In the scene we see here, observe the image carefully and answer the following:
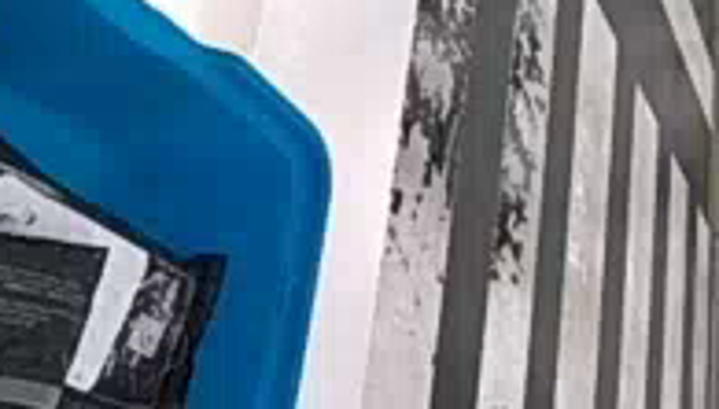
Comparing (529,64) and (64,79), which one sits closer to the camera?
(64,79)

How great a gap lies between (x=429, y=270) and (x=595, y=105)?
172.1 centimetres

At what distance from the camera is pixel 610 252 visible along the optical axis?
369.8 centimetres

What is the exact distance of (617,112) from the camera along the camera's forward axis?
389.7 centimetres

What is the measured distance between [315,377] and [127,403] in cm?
18.4

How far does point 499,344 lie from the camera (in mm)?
2583

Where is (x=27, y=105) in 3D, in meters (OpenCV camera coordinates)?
(-0.126, -0.038, 0.294)

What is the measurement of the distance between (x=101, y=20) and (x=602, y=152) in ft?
11.821

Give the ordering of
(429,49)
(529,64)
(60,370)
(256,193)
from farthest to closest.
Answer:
1. (529,64)
2. (429,49)
3. (256,193)
4. (60,370)

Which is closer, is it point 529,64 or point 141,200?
point 141,200

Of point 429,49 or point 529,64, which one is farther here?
point 529,64

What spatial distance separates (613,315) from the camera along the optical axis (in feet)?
12.081

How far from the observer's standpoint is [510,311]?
268.0cm

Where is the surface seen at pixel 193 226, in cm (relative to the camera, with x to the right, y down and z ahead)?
(-7.0, 0.9, 33.1)

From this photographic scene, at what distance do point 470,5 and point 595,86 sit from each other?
4.128ft

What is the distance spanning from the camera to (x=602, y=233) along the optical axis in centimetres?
360.6

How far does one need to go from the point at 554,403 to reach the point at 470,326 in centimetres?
78.4

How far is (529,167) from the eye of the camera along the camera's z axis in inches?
114.63

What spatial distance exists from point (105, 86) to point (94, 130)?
3.1 cm

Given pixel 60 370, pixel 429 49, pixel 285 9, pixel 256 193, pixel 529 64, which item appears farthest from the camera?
pixel 529 64

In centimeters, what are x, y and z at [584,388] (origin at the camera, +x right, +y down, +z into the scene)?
(88.7, 74.3, 326.6)

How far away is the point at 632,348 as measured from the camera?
3.885 m

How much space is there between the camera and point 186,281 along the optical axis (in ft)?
1.013
